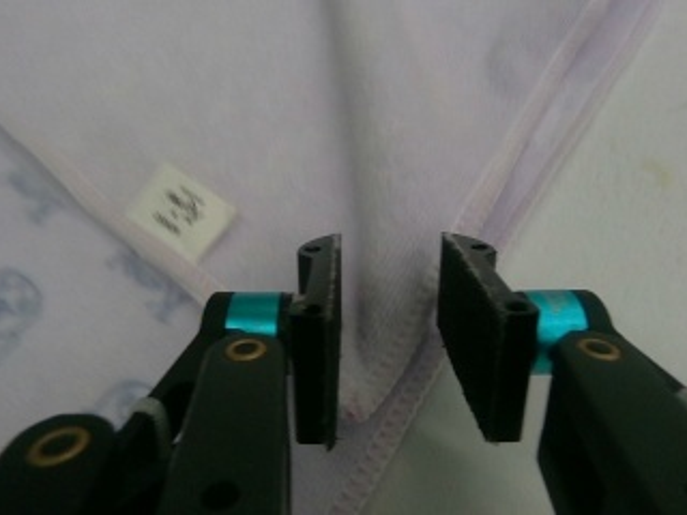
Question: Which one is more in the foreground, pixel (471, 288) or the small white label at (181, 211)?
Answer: Pixel (471, 288).

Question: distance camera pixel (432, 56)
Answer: Approx. 16.9 cm.

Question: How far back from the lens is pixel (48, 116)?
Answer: Approx. 16.4 cm.

